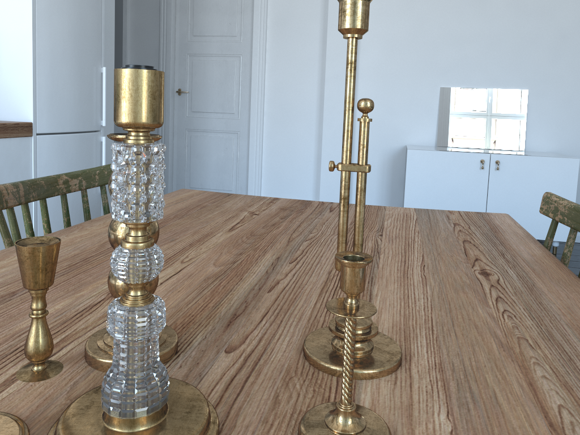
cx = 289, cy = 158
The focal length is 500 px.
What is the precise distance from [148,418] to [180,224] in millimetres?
788

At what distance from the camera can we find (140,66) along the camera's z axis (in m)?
0.38

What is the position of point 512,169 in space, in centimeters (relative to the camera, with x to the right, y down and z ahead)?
(164, 8, 366)

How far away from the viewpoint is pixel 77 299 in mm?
703

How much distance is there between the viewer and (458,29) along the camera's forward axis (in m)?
4.18

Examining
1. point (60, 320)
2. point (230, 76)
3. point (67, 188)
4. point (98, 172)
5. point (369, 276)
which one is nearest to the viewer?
point (60, 320)

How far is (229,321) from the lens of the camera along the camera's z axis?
25.7 inches

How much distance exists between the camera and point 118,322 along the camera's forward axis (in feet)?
1.28

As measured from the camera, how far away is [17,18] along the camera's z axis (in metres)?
2.51

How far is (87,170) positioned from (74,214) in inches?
69.3

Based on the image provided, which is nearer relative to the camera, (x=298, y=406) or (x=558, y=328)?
(x=298, y=406)

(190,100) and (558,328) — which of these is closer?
(558,328)

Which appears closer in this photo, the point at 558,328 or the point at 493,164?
the point at 558,328

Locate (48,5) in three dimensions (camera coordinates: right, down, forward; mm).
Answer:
(-1249, -790, 2580)

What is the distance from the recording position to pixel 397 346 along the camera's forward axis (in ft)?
1.89

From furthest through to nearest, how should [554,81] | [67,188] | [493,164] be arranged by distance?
[554,81]
[493,164]
[67,188]

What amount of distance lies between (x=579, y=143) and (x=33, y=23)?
400cm

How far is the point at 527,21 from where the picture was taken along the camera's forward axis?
13.4 ft

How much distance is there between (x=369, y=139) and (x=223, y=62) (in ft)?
5.07

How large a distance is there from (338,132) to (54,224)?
7.79 ft

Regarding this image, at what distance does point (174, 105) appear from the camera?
15.9 feet

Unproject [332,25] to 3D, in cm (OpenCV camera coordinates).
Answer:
(36, -112, 421)

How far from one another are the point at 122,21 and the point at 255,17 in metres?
1.33
